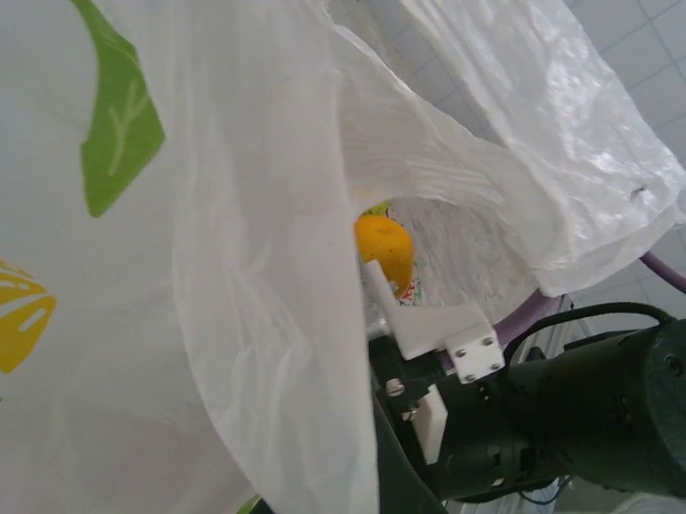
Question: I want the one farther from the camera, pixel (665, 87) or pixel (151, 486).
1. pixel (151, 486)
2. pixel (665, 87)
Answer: 2

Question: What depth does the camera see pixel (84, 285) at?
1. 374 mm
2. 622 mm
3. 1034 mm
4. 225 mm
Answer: 4

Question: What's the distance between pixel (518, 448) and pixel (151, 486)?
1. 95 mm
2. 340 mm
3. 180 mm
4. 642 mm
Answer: 3

